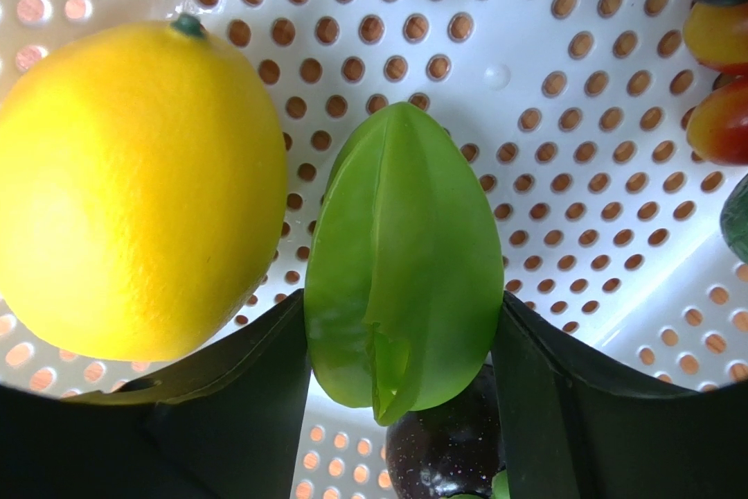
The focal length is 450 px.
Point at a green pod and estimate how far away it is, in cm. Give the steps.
Pixel: (403, 285)
Endpoints: (312, 247), (502, 285)
Span in the image = sqrt((502 - 312)^2 + (285 - 247)^2) = 194 px
Physical span ≈ 5.3 cm
Depth = focal length * physical span / span in the image = 450 * 5.3 / 194 = 12.3 cm
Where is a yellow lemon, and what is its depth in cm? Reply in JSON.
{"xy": [132, 168], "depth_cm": 8.3}
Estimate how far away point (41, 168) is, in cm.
8.0
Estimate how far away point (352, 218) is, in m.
0.11
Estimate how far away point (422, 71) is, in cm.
12.8
